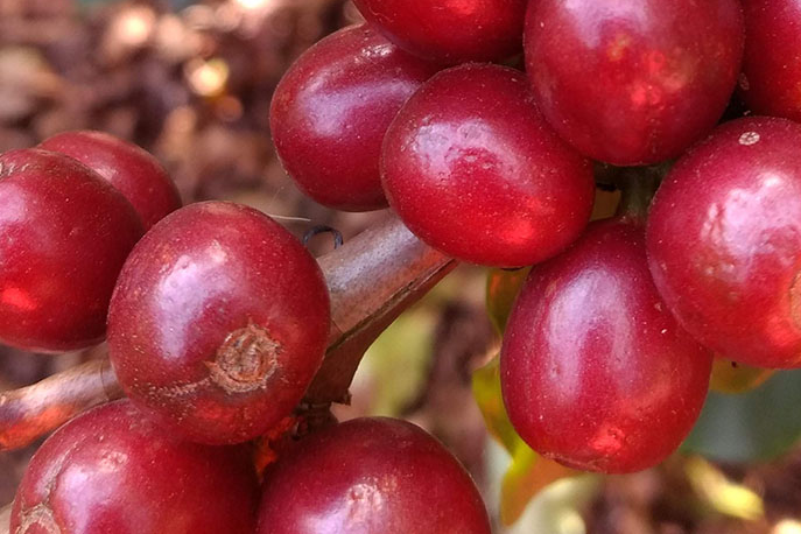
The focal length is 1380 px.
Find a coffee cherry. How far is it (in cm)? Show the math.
Position in the image: (602, 359)
Edges: (582, 236), (618, 471)
Size in pixels = sqrt((618 - 582)^2 + (471 - 236)^2) = 238 px
Actual size: about 1.5 cm
Depth = focal length * actual size / size in pixels = 1380 * 1.5 / 238 = 8.7 cm
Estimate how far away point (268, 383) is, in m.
0.09
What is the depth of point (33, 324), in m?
0.09
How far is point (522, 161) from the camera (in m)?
0.09
